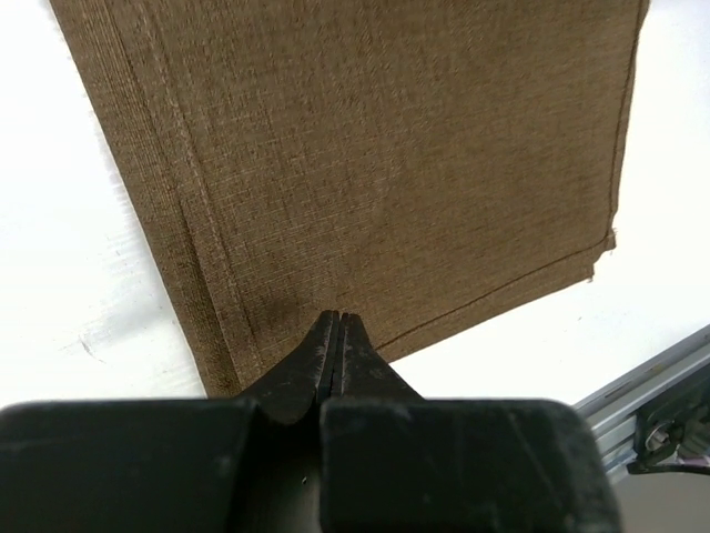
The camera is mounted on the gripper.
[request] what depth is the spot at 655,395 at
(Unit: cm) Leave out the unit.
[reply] 36.1
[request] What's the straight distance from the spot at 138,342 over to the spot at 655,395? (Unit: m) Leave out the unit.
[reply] 0.394
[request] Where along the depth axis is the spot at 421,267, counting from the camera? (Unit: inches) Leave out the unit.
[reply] 8.3
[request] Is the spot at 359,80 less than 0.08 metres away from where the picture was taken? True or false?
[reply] false
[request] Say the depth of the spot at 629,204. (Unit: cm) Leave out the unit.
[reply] 26.3
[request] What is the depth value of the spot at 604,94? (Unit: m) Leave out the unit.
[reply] 0.221
